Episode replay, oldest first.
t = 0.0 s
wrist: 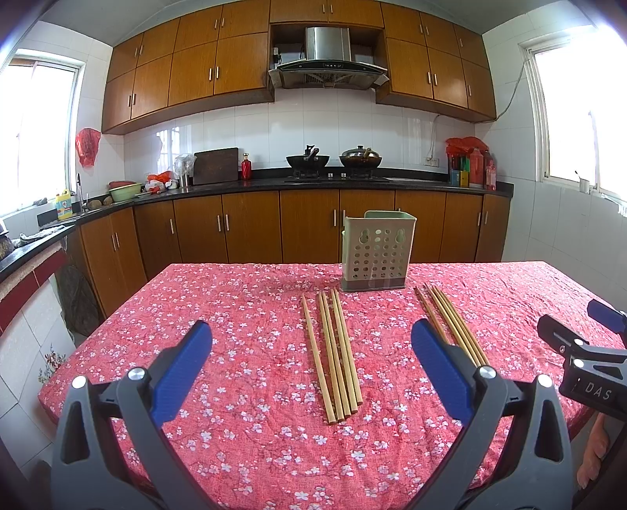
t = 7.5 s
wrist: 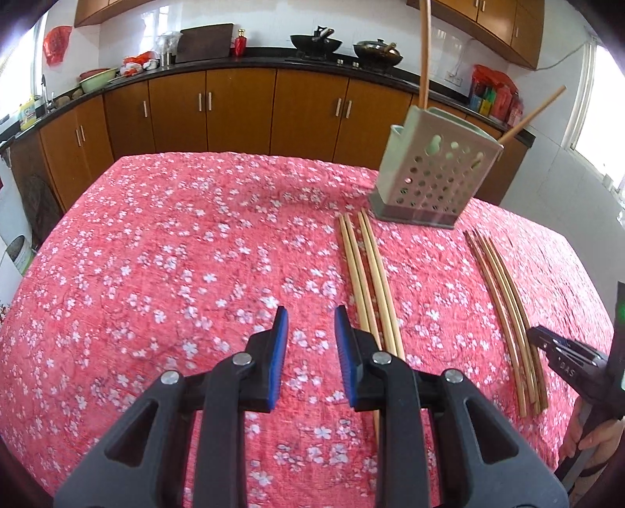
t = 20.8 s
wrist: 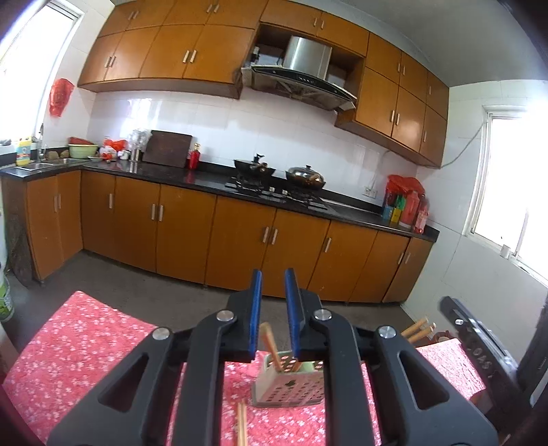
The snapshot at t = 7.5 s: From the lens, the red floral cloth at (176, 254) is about 19.6 centimeters away.
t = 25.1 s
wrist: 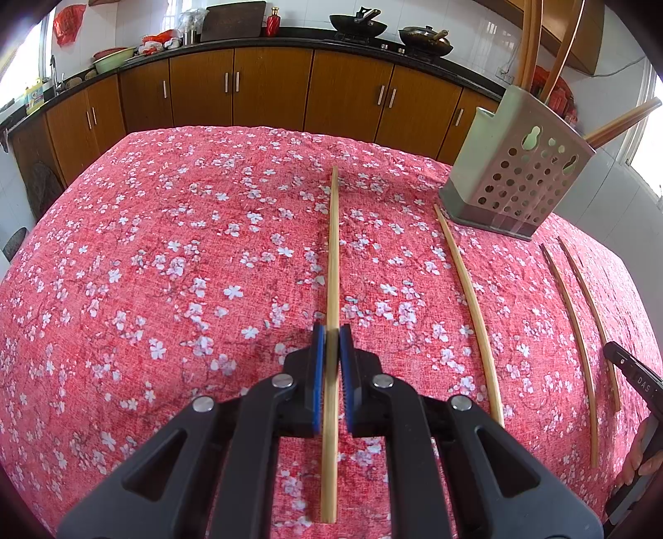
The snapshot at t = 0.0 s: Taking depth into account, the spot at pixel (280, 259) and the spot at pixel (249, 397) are 137.6 centimeters apart.
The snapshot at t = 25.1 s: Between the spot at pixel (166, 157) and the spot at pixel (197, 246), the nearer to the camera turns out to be the spot at pixel (197, 246).
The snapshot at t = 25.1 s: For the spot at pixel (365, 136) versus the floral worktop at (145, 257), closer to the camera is the floral worktop at (145, 257).
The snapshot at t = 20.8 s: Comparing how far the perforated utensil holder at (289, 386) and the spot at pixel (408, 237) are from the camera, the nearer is the perforated utensil holder at (289, 386).
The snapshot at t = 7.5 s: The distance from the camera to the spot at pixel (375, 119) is 114.1 centimeters.
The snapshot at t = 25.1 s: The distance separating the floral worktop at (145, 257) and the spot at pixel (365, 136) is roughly 126.6 centimeters.
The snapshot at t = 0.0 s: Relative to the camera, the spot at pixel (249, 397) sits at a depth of 22.1 centimeters.
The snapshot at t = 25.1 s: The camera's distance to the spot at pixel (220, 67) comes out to 82.9 centimeters.
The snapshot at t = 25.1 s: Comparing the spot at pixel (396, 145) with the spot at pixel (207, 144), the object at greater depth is the spot at pixel (396, 145).
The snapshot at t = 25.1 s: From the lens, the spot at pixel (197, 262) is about 14.1 centimeters away.
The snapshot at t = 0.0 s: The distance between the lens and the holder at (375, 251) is 41.7 centimeters.
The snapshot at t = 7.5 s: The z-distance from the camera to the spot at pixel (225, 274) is 19.2 centimeters.
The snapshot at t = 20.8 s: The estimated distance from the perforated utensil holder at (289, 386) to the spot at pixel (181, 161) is 171.6 centimeters.
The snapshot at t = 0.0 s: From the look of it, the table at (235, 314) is 37.2 centimeters from the camera.
